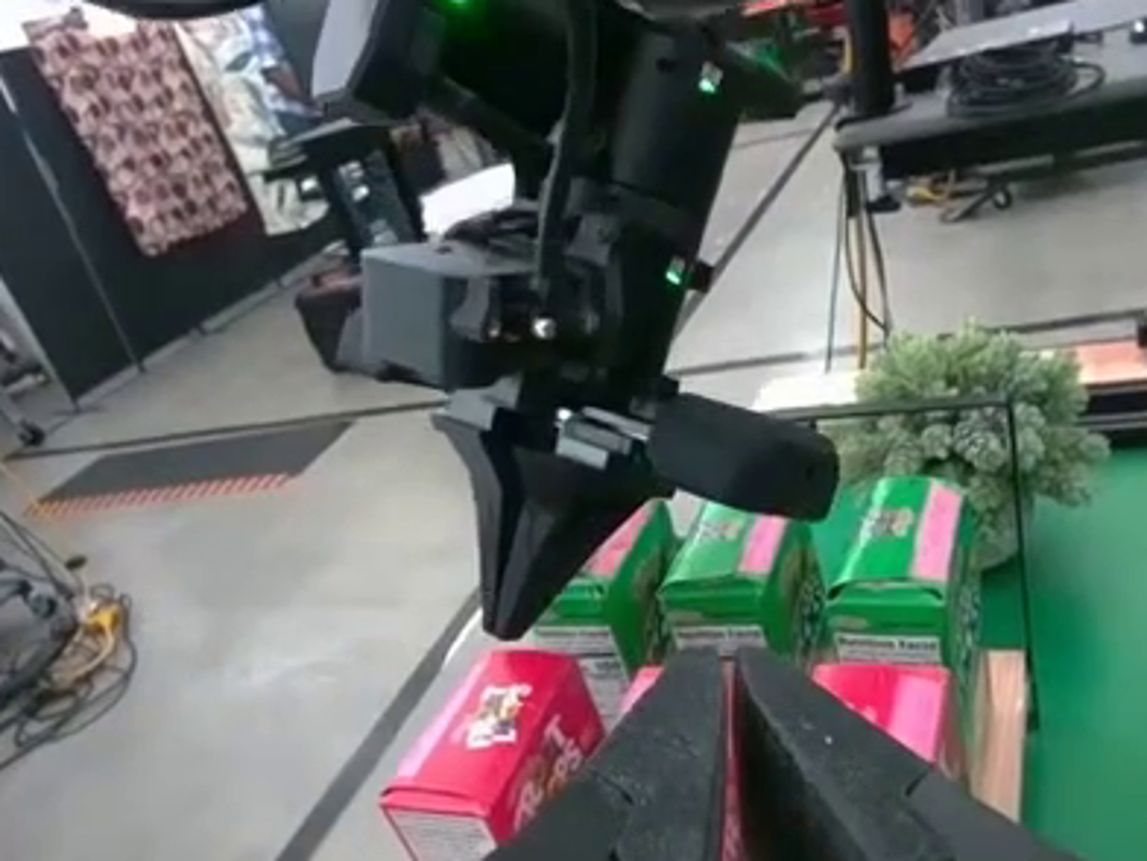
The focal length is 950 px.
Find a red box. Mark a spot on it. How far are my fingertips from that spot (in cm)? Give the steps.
Where the fingertips would meet: pixel (728, 687), depth ≈ 11.0 cm
Red box: pixel (510, 736), depth ≈ 30.7 cm
Forward = object depth − fingertip depth = 30.7 − 11.0 = 19.7 cm
Right of the fingertips ≈ -5.2 cm
Down from the fingertips ≈ 5.0 cm
Total distance = √(forward² + right² + down²) = √(19.7² + (-5.2)² + 5.0²) = 21.0 cm
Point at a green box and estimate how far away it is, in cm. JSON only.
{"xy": [738, 595], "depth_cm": 34.2}
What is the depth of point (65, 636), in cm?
265.0
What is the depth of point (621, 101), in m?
0.296
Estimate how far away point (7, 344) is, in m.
4.585
